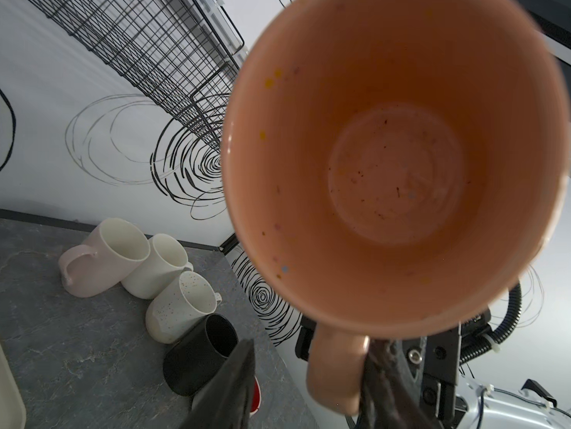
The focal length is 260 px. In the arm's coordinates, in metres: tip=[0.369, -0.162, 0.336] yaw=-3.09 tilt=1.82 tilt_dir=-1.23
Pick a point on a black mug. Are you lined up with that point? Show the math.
Black mug: pixel (197, 357)
Spot straight below the gripper: below the picture
Gap right in the picture ≈ 0.045 m
Gap up in the picture ≈ 0.305 m
Picture right, in the arm's axes = (cos(yaw), sin(yaw)) = (cos(-3.09), sin(-3.09)) = (-0.999, -0.052)
Picture up, in the arm's axes = (-sin(yaw), cos(yaw)) = (0.052, -0.999)
Move = gap right · picture right + gap up · picture up = 0.045 · (-0.999, -0.052) + 0.305 · (0.052, -0.999) = (-0.029, -0.307) m
Goal = tip + move = (0.369, -0.162) + (-0.029, -0.307) = (0.340, -0.469) m
Distance to move = √((-0.029)² + (-0.307)²) = 0.308 m
Lined up (within 0.02 m)? 0.308 ≥ 0.02, so no
